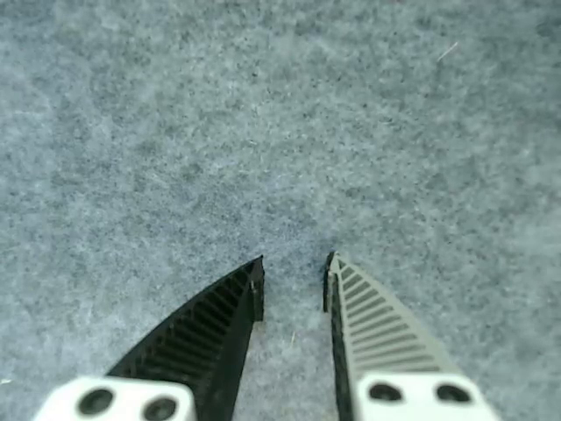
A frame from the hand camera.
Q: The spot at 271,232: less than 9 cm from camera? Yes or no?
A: no
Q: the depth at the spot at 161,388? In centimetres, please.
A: 7.1 cm.
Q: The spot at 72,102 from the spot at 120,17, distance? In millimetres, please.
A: Roughly 30 mm in a straight line.
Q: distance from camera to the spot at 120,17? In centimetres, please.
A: I'd say 11.9 cm.
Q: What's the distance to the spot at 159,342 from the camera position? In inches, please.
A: It's 3.5 in away.
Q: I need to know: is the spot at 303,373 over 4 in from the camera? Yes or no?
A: yes
